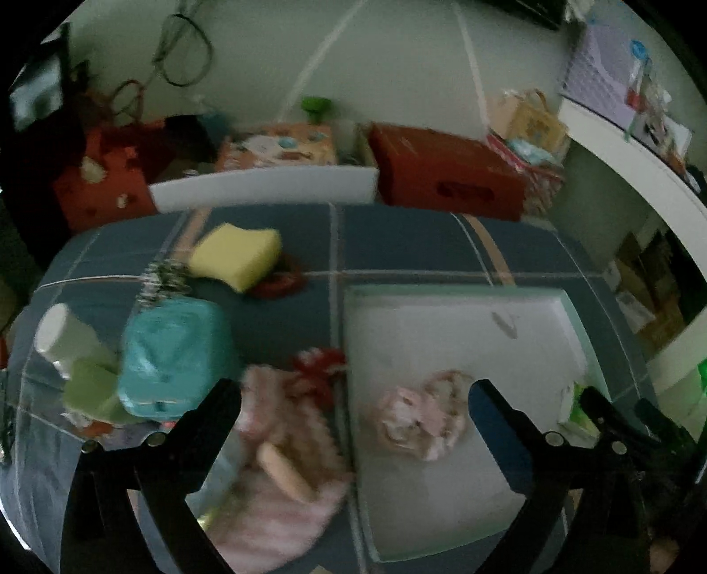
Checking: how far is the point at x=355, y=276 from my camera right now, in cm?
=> About 30.6 cm
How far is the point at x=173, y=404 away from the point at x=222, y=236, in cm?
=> About 20.8 cm
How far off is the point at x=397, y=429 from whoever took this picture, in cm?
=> About 18.0 cm
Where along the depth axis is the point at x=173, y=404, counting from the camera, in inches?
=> About 4.8 in
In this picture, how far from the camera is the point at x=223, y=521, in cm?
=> About 11.7 cm
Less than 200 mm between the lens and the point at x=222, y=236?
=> No
